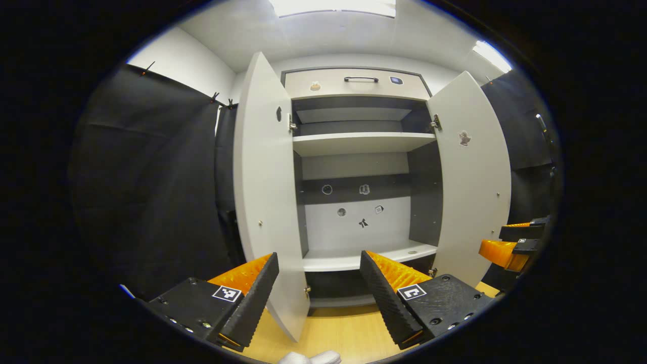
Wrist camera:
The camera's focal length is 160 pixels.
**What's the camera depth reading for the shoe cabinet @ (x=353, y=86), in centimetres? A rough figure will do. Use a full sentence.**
The depth of the shoe cabinet @ (x=353, y=86) is 41 centimetres.

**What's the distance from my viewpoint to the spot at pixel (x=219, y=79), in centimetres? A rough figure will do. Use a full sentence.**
The depth at the spot at pixel (x=219, y=79) is 102 centimetres.

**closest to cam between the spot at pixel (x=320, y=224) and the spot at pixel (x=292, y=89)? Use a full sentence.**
Of the spot at pixel (x=320, y=224) and the spot at pixel (x=292, y=89), the one in front from the camera's view is the spot at pixel (x=292, y=89).

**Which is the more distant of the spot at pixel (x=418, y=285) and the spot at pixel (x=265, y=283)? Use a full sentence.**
Depth comparison of the spot at pixel (x=418, y=285) and the spot at pixel (x=265, y=283): the farther is the spot at pixel (x=265, y=283).

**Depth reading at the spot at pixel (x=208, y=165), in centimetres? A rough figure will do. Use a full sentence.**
The depth of the spot at pixel (x=208, y=165) is 74 centimetres.

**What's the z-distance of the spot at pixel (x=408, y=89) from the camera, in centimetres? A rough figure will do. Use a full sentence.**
The distance between the lens and the spot at pixel (x=408, y=89) is 40 centimetres.

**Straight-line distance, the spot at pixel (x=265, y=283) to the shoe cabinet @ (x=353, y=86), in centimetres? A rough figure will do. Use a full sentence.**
The distance of the spot at pixel (x=265, y=283) from the shoe cabinet @ (x=353, y=86) is about 55 centimetres.

